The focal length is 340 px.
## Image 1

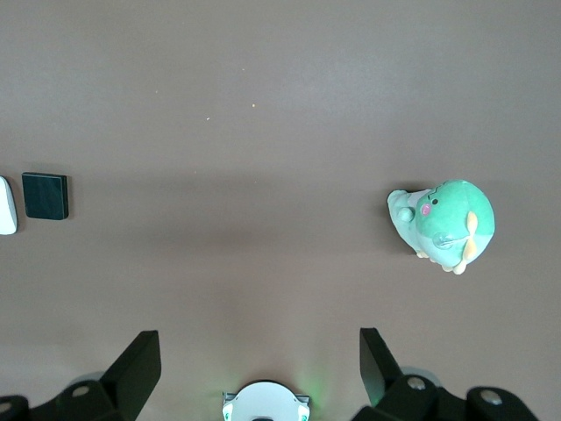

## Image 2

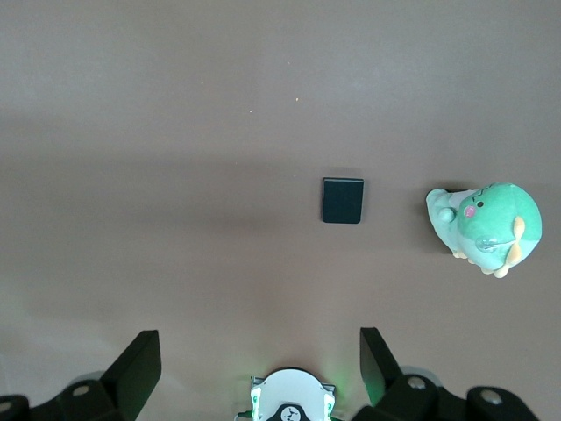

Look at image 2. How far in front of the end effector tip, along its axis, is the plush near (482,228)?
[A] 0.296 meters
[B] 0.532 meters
A
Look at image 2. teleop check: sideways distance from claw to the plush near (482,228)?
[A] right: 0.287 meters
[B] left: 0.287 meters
A
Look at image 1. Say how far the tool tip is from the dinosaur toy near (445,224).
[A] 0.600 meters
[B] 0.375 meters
B
